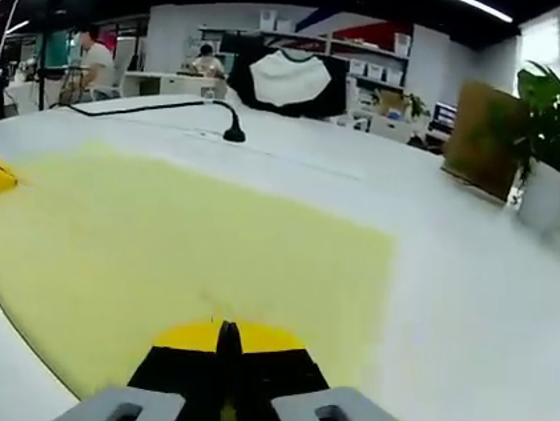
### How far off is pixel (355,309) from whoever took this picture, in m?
Roughly 0.15m from the viewpoint.

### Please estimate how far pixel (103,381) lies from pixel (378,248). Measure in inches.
It's about 8in.

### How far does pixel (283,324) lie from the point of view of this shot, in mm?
It's 130mm away.

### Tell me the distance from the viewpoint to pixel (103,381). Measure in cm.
8cm from the camera.

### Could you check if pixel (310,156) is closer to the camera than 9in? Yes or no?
No.

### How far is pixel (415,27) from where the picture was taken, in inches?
Around 148in.

